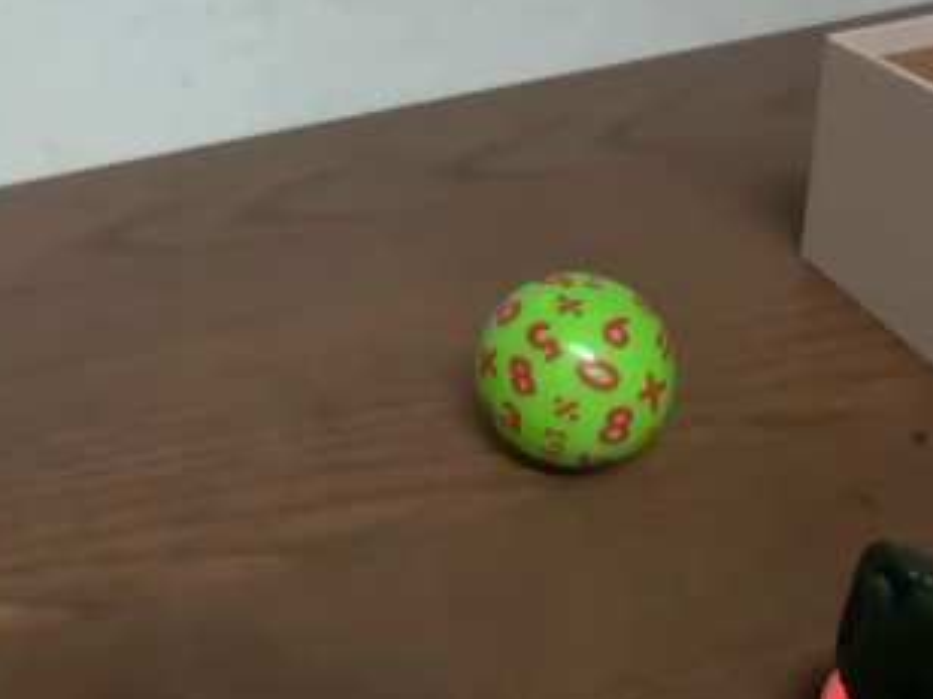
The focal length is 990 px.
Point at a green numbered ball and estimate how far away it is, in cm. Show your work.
Position in the image: (577, 373)
Endpoints: (477, 370), (674, 370)
Size in pixels = 674 − 477 = 197 px
True size ≈ 6.3 cm
Distance = focal length × true size ÷ size in pixels = 990 × 6.3 ÷ 197 = 31.7 cm
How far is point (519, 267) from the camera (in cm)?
45.9
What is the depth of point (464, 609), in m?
0.299
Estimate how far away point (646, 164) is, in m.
0.529
